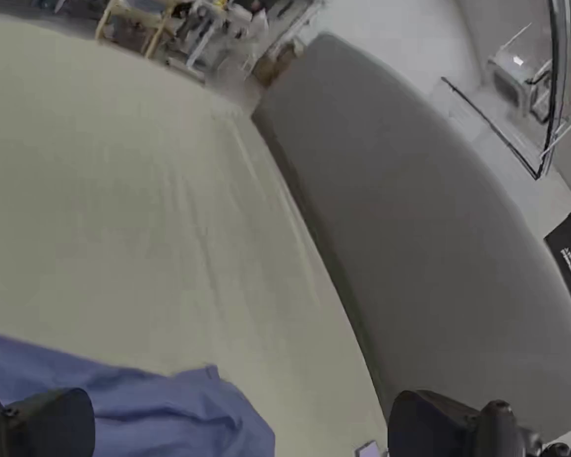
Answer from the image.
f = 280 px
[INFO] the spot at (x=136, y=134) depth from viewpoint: 0.53 m.
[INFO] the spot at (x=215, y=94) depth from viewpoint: 1.06 m.
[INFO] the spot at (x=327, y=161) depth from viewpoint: 0.85 m.
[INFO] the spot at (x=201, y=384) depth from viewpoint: 0.31 m.
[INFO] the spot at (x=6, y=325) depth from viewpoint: 0.17 m.
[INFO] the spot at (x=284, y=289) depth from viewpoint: 0.57 m.
